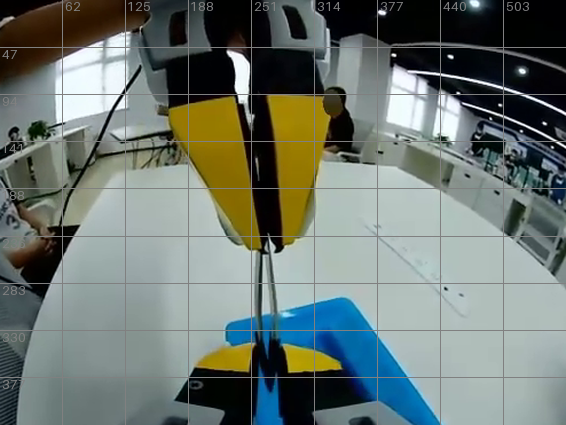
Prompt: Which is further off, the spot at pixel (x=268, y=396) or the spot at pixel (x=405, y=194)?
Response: The spot at pixel (x=405, y=194).

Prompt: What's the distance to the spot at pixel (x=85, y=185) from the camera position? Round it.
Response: 2.5 m.

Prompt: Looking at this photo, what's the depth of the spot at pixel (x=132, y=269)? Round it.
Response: 0.3 m.

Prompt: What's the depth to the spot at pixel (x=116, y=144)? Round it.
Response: 3.6 m.

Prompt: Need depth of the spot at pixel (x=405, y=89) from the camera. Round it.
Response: 4.4 m.

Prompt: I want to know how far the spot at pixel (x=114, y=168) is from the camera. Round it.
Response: 3.1 m.

